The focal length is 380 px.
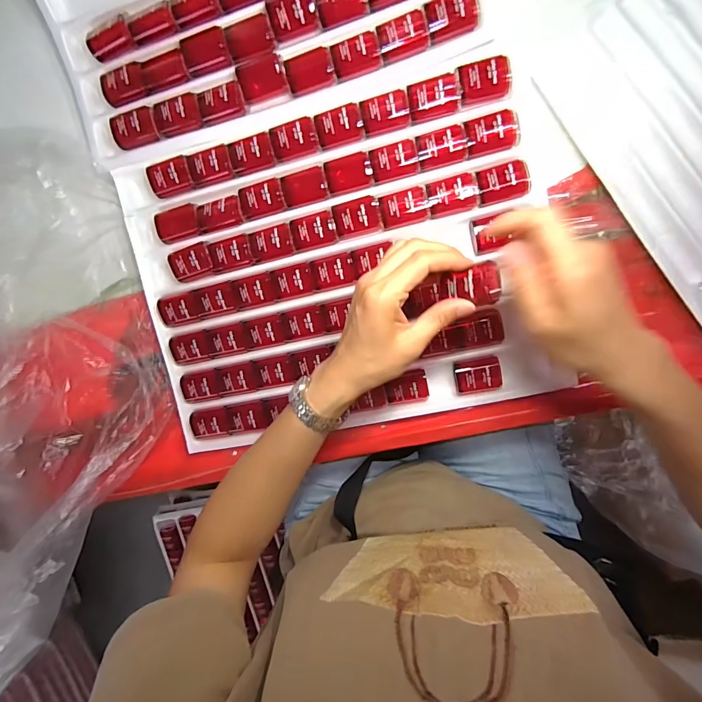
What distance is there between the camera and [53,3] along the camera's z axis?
36.0cm

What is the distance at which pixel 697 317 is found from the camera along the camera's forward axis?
0.324 m

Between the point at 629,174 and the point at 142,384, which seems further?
the point at 142,384

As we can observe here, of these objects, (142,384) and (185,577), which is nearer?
(185,577)

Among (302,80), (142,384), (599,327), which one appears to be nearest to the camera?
(599,327)

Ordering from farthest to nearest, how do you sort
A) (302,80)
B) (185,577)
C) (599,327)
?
(302,80)
(185,577)
(599,327)

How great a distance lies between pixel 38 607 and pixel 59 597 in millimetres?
24

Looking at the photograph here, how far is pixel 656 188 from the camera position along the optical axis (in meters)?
0.323

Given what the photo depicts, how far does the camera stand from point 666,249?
1.064 ft

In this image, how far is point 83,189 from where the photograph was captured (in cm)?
40.0

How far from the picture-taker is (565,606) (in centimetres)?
23.8

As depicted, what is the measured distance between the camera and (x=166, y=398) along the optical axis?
0.424 metres

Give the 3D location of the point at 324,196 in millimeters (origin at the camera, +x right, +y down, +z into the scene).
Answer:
(-25, -144, 357)

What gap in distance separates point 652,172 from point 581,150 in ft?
0.201

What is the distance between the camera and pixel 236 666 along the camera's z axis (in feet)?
0.775

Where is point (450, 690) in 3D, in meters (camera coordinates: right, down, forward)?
(0.051, 0.176, 0.197)

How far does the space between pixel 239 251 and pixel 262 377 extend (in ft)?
0.411

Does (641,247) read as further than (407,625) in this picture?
Yes

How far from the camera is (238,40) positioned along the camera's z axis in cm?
34.5

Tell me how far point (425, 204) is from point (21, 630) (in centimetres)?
56.8

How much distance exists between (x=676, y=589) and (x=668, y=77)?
825mm

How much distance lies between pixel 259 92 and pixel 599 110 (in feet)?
0.978

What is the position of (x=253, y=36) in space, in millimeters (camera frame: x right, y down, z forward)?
(-87, -282, 342)
